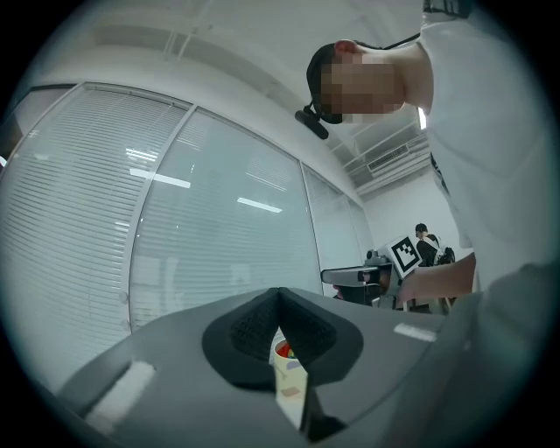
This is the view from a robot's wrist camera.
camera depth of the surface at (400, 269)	0.175 m
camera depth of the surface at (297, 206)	1.009 m
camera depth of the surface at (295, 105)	1.611 m
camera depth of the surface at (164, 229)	0.417 m
